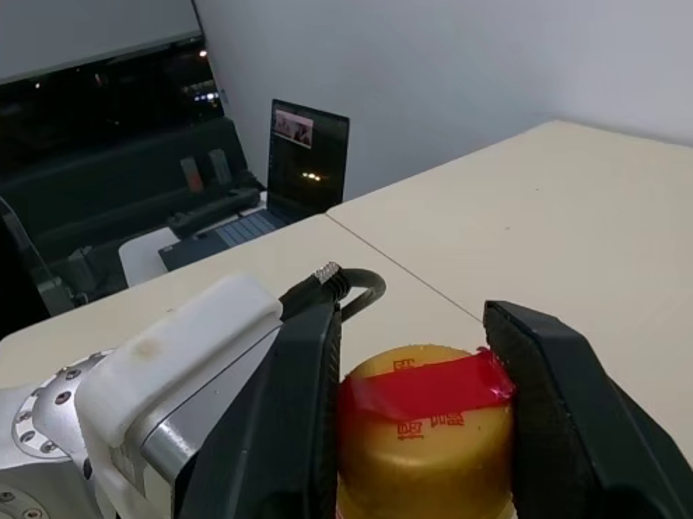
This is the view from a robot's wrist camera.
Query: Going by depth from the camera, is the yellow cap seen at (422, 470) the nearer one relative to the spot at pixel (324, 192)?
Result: yes
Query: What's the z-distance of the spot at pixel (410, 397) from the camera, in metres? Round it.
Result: 0.08 metres
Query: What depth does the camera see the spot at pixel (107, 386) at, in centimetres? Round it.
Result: 11 centimetres
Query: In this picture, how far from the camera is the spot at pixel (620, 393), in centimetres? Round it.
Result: 7 centimetres
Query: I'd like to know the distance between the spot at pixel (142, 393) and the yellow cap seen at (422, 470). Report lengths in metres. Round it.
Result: 0.06 metres
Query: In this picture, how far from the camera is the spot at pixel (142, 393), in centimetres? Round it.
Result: 10 centimetres
